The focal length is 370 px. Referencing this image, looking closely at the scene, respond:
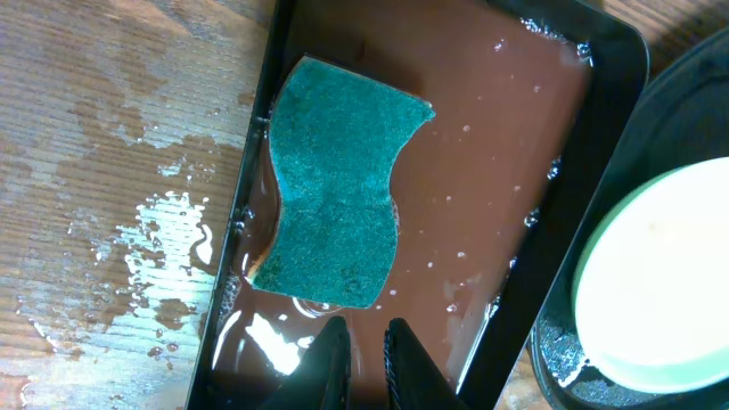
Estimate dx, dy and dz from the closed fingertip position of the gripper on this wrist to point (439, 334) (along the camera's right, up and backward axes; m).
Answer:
(0.050, -0.054, -0.158)

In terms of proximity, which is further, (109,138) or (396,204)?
(396,204)

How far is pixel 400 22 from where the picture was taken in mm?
187

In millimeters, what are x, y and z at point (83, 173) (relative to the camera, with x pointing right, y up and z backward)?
(-138, 16, -177)

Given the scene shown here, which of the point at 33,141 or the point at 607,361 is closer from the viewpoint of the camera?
the point at 33,141

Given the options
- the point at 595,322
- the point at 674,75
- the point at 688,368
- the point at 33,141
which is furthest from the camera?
the point at 688,368

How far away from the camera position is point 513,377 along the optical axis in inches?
11.68

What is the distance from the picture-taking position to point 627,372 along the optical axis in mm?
299

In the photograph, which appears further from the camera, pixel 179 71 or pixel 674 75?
pixel 674 75

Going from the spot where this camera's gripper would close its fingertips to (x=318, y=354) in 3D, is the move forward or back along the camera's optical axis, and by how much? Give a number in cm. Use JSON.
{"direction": "back", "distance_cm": 2.4}

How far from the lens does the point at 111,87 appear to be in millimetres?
169

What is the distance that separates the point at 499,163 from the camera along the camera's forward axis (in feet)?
0.74

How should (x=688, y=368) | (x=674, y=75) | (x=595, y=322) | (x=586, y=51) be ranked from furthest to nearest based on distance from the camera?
(x=688, y=368)
(x=595, y=322)
(x=674, y=75)
(x=586, y=51)

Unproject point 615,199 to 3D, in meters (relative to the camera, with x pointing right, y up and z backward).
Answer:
(0.176, 0.004, -0.261)

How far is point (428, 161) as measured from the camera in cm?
21.5

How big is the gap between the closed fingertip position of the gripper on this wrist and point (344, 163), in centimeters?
9.9

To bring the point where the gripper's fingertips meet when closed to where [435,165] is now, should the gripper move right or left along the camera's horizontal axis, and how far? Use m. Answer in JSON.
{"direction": "right", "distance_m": 0.040}

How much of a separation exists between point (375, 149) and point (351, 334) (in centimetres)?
12.5

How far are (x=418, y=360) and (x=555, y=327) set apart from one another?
0.854 feet

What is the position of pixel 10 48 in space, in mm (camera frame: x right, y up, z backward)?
(-152, 67, -156)

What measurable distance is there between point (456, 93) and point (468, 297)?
5.23 inches

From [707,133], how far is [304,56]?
0.29 meters

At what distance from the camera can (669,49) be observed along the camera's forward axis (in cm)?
23.9

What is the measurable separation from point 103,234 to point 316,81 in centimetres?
13.5

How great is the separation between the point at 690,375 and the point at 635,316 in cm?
10.0

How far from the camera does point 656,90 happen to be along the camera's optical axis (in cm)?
23.5

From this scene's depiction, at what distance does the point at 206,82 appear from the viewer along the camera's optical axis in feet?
0.59
